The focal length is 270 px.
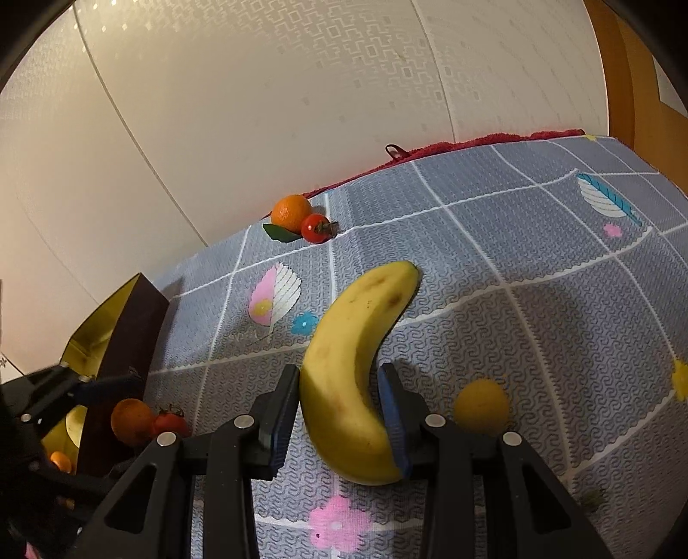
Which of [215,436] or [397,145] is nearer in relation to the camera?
[215,436]

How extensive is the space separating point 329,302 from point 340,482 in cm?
11.4

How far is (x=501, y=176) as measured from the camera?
0.206 m

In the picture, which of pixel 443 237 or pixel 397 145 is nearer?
pixel 443 237

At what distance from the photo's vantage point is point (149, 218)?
1.079 feet

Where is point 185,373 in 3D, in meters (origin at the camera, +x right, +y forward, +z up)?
(-0.127, 0.188, -0.061)

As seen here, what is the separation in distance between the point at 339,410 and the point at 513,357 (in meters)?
0.088

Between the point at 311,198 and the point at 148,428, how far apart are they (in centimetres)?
29.3

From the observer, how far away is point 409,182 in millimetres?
248

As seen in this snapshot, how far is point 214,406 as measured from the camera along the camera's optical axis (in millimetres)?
156

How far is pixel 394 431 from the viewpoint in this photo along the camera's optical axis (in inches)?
3.28

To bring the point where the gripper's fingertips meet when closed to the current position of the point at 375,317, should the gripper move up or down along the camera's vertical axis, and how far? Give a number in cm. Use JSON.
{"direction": "up", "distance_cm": 2.8}

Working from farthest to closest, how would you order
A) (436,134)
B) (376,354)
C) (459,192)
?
(436,134) > (459,192) > (376,354)

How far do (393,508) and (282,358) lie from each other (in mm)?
111

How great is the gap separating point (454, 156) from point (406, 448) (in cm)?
30.2

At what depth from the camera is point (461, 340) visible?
0.416 ft

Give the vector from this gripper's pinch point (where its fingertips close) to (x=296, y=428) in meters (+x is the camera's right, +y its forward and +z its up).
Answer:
(-0.023, -0.001, -0.032)

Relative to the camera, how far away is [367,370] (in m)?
0.124

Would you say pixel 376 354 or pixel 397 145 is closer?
pixel 376 354

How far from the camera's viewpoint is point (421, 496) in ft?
0.278

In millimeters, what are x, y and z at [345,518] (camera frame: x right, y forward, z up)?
(3, 88, -97)

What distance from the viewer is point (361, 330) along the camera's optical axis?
0.129 m

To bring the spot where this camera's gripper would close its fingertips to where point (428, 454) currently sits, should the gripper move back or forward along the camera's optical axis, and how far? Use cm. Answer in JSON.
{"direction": "back", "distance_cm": 6.2}

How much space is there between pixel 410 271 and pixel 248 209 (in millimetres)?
279

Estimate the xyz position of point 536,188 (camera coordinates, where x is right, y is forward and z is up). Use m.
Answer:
(0.184, 0.178, 0.103)

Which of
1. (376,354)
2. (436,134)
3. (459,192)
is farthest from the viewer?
(436,134)

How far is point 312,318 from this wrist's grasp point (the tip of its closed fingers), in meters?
0.056
